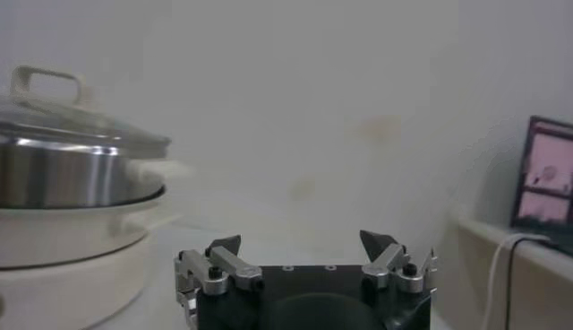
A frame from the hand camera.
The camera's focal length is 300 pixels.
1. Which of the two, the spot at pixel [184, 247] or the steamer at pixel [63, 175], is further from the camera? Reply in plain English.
The spot at pixel [184, 247] is further.
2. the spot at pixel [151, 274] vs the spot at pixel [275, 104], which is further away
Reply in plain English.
The spot at pixel [275, 104], I'd say.
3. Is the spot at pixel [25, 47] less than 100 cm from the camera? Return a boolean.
true
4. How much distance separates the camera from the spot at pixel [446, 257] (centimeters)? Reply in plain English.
Looks like 74 cm.
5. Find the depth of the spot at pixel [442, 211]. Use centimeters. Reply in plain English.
73 cm from the camera.
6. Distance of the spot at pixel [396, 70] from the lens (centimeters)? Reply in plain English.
It's 69 cm away.
